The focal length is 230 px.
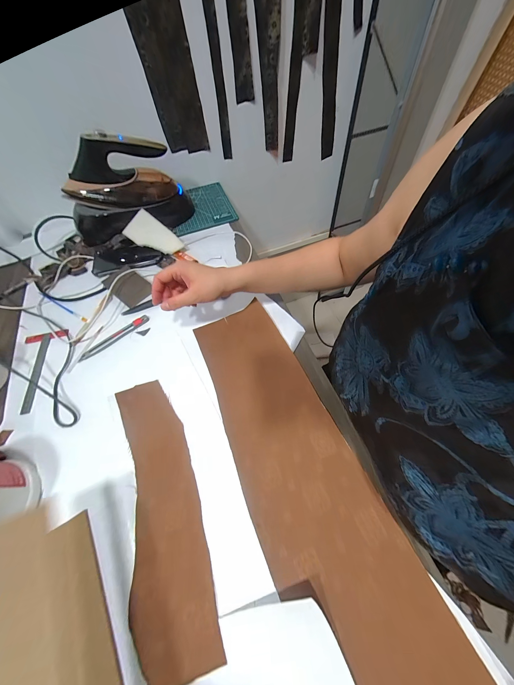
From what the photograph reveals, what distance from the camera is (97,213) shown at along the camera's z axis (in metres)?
0.585

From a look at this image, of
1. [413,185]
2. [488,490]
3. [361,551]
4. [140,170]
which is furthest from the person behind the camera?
[140,170]

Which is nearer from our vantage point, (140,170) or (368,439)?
(368,439)

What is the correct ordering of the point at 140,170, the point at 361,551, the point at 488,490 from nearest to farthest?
1. the point at 488,490
2. the point at 361,551
3. the point at 140,170

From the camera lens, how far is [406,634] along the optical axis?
25.0cm

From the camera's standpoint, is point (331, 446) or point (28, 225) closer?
point (331, 446)

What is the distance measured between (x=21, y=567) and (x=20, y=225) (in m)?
0.856

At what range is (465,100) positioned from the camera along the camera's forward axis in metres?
0.791

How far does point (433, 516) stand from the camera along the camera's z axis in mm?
191

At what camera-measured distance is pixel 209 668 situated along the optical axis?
25.0 centimetres

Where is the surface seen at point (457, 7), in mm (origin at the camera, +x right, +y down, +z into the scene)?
(493, -825, 566)

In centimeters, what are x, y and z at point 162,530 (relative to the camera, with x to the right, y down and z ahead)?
(-12.8, 25.4, 31.1)

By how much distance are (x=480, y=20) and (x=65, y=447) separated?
1.433m

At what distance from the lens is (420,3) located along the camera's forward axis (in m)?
0.528

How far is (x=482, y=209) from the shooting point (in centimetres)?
15.7

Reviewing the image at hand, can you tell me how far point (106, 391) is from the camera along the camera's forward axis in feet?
1.343

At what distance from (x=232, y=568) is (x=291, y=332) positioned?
1.159 feet

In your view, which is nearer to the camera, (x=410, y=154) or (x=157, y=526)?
(x=157, y=526)

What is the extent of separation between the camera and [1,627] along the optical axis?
0.270m

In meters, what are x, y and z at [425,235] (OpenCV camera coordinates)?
(0.139, -0.089, 0.189)

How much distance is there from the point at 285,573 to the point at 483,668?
20.5cm

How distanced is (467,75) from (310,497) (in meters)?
1.302

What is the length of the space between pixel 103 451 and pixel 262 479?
254 mm
